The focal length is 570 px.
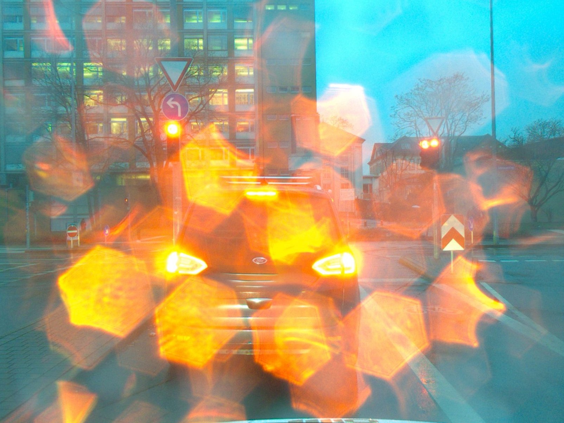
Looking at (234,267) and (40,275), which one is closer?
(234,267)

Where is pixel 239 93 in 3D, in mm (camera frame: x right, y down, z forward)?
(-952, -2500, 12740)

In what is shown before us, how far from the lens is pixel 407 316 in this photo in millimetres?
12320

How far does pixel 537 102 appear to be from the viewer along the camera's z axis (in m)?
11.7

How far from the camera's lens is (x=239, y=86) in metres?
12.7

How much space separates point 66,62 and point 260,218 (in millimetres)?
8830

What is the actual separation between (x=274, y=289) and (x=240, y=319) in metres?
0.36

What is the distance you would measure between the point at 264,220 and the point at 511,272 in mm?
8810

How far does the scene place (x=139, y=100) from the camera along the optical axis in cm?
1246

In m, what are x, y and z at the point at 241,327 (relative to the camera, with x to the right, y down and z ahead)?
(-0.33, 0.91, 4.70)

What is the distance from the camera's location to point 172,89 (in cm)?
1258

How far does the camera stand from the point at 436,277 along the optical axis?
40.6 feet

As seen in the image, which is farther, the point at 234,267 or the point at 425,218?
the point at 425,218

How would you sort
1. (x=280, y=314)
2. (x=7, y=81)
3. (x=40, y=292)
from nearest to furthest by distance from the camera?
(x=280, y=314)
(x=40, y=292)
(x=7, y=81)

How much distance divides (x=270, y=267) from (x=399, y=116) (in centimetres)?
1164

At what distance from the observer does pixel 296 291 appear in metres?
4.71

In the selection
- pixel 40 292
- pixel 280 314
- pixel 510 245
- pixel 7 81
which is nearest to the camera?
pixel 280 314

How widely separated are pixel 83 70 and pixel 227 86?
301 cm

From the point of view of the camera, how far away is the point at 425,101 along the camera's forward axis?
12.4 meters

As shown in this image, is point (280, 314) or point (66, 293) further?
point (66, 293)

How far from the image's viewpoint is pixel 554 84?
38.1 ft

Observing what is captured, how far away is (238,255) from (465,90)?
1210cm

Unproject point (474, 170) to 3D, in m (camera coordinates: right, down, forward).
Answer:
(4.18, -0.86, 12.19)
